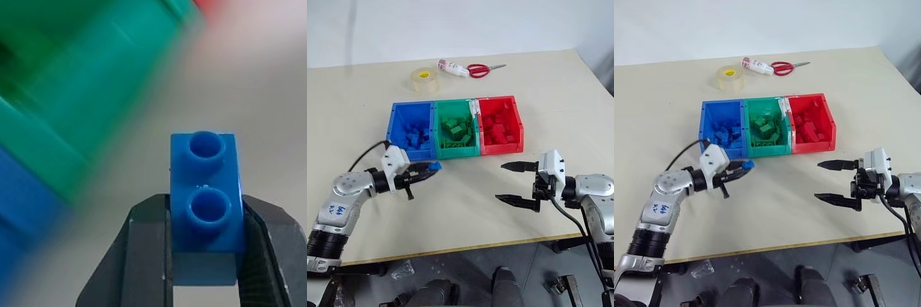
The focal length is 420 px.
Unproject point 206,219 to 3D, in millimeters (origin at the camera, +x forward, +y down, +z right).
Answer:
(85, 14, 11)

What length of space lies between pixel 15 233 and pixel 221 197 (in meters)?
0.068

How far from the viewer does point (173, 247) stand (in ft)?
0.272

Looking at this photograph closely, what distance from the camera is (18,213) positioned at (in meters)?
0.122

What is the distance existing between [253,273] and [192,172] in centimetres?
2.7

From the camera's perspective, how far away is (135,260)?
0.223ft

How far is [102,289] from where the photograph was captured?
66mm

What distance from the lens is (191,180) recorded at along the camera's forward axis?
9.2 centimetres

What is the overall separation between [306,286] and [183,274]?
3.3 cm

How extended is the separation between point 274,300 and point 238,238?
0.83 inches

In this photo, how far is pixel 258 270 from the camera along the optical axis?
71 millimetres

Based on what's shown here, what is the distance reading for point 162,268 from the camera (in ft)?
0.217

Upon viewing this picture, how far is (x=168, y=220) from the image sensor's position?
3.18 inches

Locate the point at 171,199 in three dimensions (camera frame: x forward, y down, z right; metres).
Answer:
(0.089, 0.010, 0.004)

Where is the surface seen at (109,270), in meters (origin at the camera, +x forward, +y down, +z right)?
(0.070, 0.020, -0.007)

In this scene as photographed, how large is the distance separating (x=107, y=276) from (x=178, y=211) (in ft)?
0.078

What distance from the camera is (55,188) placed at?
130mm
